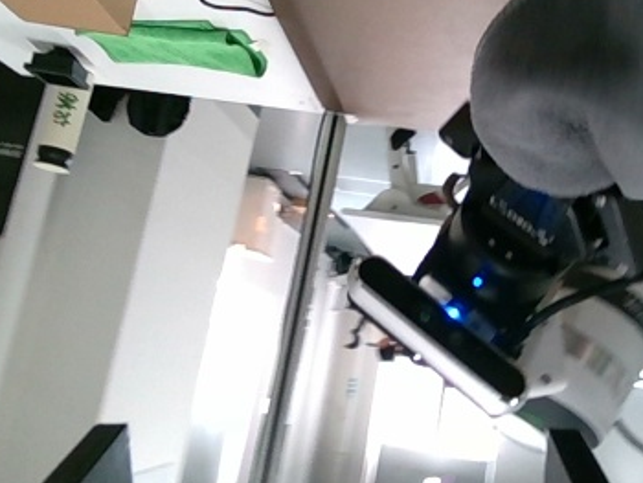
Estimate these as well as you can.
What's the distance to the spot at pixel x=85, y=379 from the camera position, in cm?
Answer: 257.7 centimetres
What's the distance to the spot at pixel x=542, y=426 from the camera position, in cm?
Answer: 48.7 centimetres
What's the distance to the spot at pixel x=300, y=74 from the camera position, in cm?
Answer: 123.9 centimetres
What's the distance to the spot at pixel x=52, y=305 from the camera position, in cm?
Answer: 262.3 centimetres
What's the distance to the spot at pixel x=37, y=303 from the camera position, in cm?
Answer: 262.8 centimetres
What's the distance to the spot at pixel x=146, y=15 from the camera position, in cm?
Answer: 112.0 centimetres
